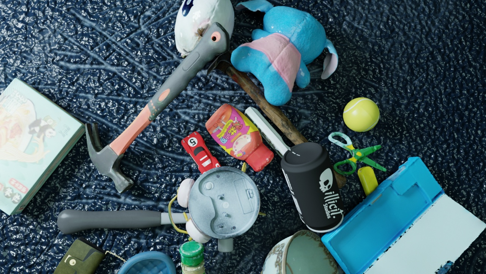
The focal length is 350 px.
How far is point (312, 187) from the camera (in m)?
0.563
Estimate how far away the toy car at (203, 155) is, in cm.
64.7
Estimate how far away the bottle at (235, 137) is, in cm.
64.0
